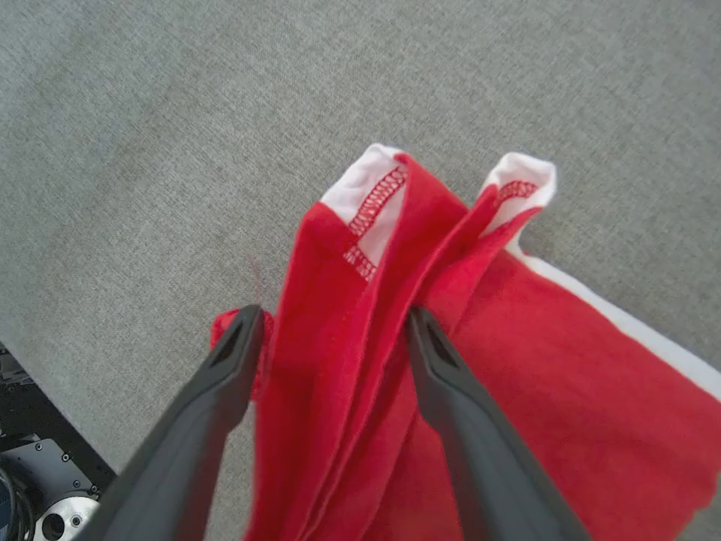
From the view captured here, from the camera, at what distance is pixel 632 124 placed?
6.47 inches

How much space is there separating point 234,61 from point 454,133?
0.103 m

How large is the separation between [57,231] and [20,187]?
0.033m

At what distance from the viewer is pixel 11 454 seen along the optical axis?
0.372m

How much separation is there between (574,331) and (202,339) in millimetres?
148

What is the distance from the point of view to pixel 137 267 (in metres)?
0.162

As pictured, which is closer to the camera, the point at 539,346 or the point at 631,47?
the point at 539,346

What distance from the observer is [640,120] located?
0.541 feet

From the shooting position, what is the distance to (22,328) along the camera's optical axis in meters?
0.169

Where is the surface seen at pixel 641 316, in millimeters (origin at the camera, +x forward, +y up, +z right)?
(152, -18, 111)

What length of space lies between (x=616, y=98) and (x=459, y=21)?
3.03 inches

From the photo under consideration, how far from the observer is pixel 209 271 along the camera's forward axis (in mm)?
158

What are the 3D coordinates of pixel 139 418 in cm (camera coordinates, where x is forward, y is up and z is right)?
(16.2, -6.8, -10.1)

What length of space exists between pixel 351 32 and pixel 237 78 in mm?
55

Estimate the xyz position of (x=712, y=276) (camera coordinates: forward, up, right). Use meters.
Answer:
(0.156, -0.003, 0.144)

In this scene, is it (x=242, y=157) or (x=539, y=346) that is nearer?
(x=539, y=346)

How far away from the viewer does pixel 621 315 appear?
0.151 m

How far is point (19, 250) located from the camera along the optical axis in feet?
0.557

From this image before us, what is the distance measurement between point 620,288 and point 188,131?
0.637 ft

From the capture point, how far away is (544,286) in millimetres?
144
